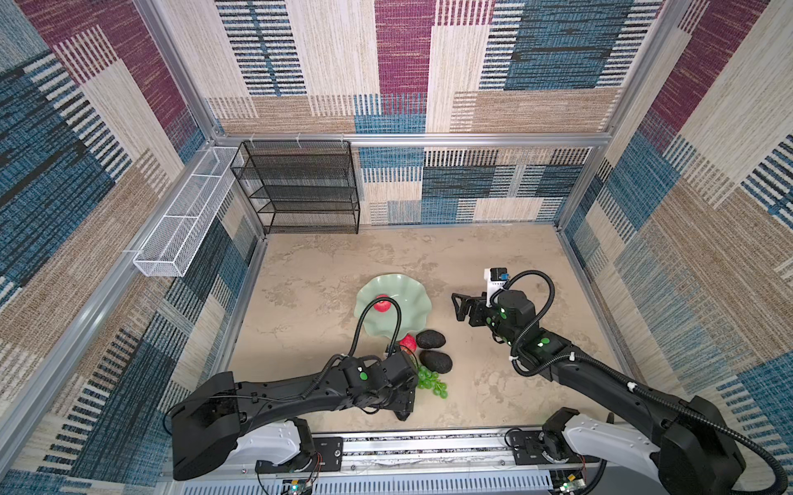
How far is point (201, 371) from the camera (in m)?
0.888
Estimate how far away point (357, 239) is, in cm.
119.4
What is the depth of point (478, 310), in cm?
72.9
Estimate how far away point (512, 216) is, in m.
1.250
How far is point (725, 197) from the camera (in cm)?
63.4
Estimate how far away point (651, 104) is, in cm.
82.1
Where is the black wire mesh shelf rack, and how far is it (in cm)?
(299, 186), 112.7 cm
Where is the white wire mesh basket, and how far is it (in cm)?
(169, 248), 71.6 cm
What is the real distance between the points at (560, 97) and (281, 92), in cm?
78.4
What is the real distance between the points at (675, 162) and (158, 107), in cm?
124.5
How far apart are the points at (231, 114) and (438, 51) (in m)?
0.606
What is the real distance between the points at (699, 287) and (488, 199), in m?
0.666
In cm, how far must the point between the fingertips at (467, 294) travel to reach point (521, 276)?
17.3
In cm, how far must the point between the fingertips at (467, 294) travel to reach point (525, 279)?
17.4
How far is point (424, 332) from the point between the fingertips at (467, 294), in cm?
17.8
